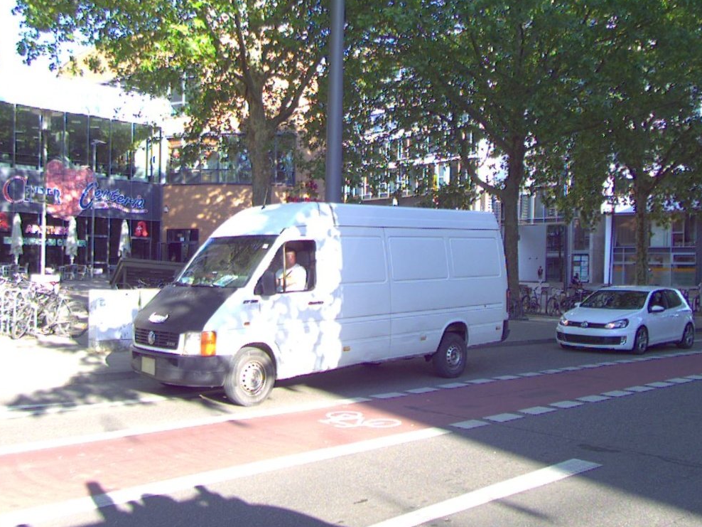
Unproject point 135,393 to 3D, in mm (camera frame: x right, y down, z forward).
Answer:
(-2695, 1567, 8528)

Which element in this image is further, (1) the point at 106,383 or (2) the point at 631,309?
(2) the point at 631,309

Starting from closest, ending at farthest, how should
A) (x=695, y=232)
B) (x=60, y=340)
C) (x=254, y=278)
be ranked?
(x=254, y=278) → (x=60, y=340) → (x=695, y=232)

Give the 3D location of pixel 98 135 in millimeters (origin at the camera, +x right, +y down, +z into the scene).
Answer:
(-18144, -8866, 48928)

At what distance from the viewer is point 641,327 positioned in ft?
52.0

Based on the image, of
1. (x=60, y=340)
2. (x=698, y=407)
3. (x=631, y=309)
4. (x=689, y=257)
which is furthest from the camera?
(x=689, y=257)

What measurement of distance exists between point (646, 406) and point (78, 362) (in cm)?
765

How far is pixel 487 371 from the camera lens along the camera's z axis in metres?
11.6

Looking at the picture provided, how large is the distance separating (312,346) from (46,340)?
257 inches

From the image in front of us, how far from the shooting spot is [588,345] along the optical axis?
55.8 ft

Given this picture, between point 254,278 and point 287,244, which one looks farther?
point 287,244

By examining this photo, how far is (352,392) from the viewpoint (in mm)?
9244

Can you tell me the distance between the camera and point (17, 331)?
1418 cm

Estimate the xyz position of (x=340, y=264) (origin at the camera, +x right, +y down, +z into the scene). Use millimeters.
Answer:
(-162, 21, 9369)

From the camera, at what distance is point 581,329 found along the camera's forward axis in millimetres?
15973

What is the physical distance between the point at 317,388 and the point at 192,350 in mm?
2112

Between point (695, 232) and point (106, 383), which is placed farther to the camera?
point (695, 232)

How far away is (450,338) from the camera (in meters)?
11.1

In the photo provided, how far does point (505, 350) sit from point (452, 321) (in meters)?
3.94

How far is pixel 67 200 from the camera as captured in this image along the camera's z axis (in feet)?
134

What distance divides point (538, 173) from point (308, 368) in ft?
79.6

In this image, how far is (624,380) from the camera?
11.2m

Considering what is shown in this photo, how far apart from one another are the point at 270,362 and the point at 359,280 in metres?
1.85
